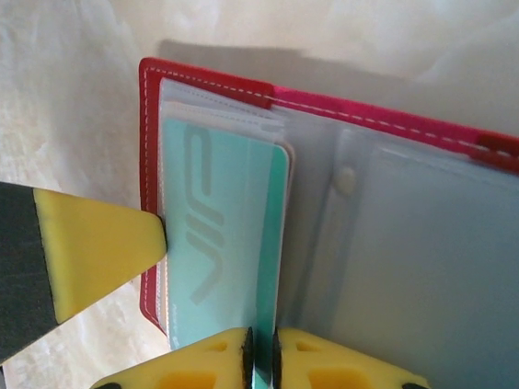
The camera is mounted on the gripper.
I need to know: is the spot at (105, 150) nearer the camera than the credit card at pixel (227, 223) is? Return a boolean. false
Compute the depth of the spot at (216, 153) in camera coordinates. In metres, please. 0.097 metres
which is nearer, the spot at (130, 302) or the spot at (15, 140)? the spot at (130, 302)
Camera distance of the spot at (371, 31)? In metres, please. 0.076 metres
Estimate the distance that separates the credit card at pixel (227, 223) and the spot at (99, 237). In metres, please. 0.037 metres
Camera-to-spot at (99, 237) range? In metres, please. 0.101 metres
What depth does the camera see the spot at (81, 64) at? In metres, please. 0.164 metres
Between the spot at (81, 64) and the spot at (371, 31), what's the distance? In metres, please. 0.137 metres
